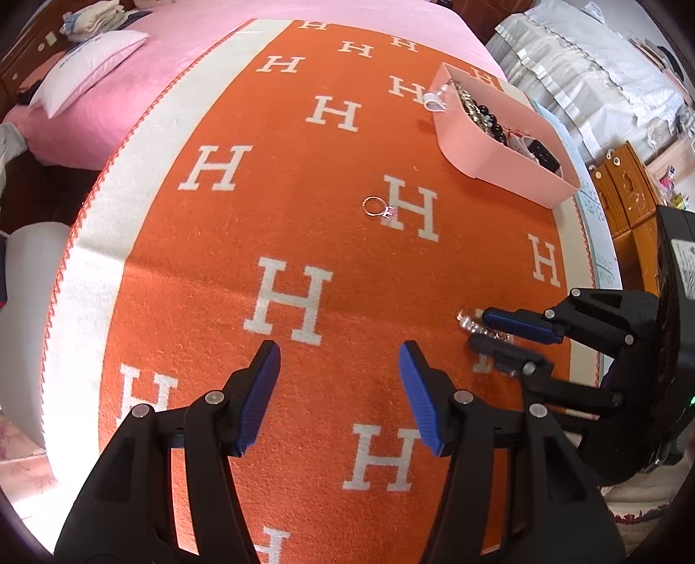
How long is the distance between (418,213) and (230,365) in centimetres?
16.2

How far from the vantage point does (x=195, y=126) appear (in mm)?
185

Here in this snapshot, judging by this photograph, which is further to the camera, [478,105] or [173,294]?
[478,105]

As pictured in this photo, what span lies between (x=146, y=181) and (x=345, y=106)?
18.9 centimetres

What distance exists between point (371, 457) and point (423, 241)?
0.483 feet

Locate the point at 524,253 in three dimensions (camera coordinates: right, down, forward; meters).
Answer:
(0.164, -0.018, 0.199)

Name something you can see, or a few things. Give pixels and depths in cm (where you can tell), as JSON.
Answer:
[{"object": "pillow", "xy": [87, 73]}, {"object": "white tag", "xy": [434, 100], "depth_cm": 20.1}, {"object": "pink sheet", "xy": [143, 82]}]

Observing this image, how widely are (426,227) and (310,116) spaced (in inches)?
5.47

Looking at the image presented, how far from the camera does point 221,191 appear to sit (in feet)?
0.554

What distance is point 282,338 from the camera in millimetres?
146

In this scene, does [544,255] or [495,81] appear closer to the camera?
[544,255]

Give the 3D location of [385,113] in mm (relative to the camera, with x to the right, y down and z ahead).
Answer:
(43, -156, 224)

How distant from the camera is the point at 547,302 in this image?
18.8 cm

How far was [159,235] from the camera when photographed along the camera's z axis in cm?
15.1

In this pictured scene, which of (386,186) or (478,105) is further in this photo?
(478,105)

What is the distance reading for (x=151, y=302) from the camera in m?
0.136

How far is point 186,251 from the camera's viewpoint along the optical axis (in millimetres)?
151

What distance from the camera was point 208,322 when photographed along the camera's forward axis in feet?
0.461
